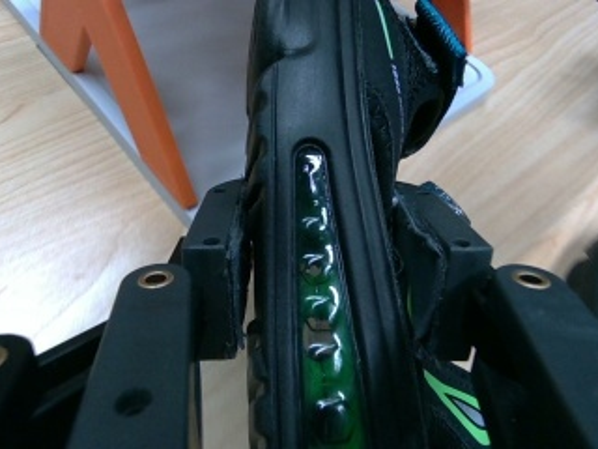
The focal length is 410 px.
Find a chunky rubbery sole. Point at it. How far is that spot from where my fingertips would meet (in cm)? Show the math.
Where the fingertips would meet: pixel (307, 207), depth ≈ 10.8 cm
Chunky rubbery sole: pixel (307, 101), depth ≈ 9.5 cm
Forward = object depth - fingertip depth = 9.5 - 10.8 = -1.3 cm
Right of the fingertips ≈ -0.1 cm
Down from the fingertips ≈ -2.4 cm
Total distance = √(forward² + right² + down²) = √((-1.3)² + (-0.1)² + (-2.4)²) = 2.7 cm
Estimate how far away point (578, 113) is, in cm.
30.7
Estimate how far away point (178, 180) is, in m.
0.175
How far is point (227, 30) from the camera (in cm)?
26.6
